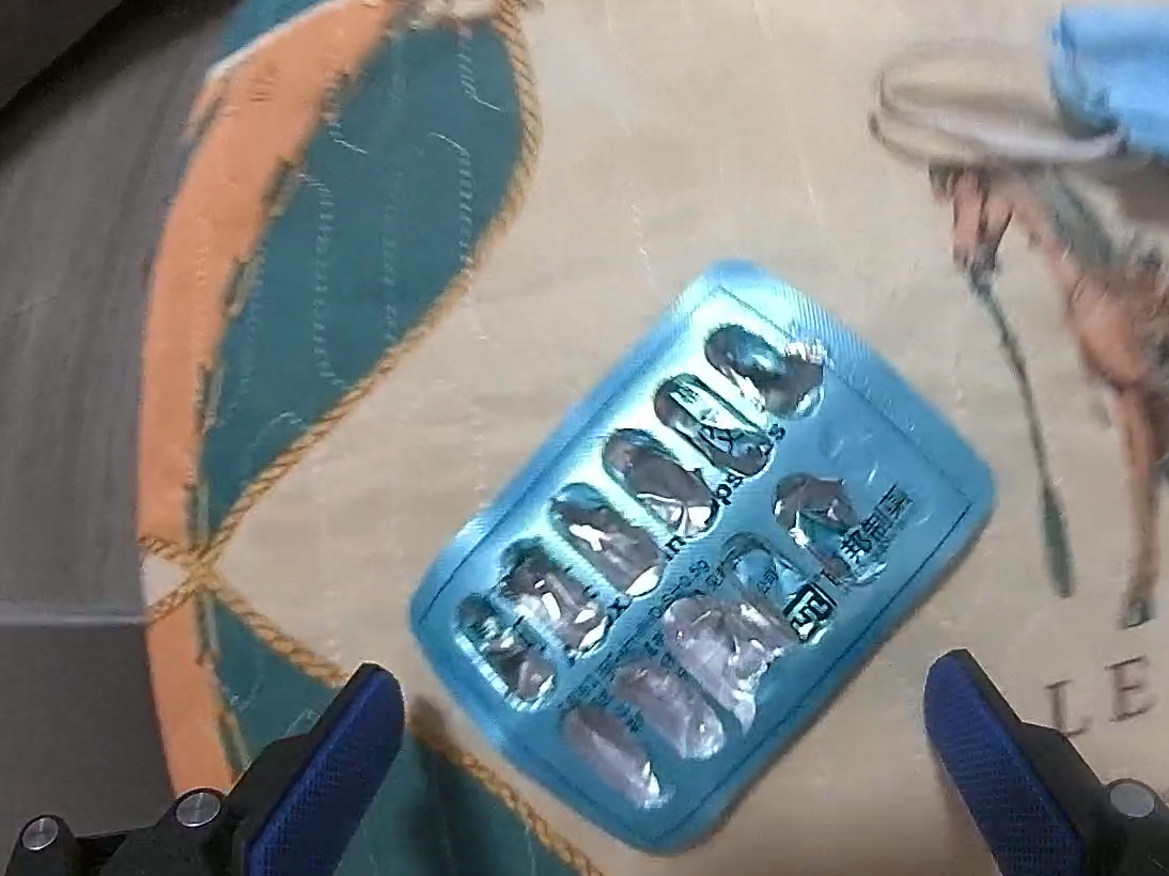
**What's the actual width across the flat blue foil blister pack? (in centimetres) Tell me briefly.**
Probably around 6.8 centimetres.

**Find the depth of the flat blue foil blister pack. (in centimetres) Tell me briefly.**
Estimated at 10.9 centimetres.

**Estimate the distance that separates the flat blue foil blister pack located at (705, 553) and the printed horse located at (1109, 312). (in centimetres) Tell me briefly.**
Just about 10.5 centimetres.

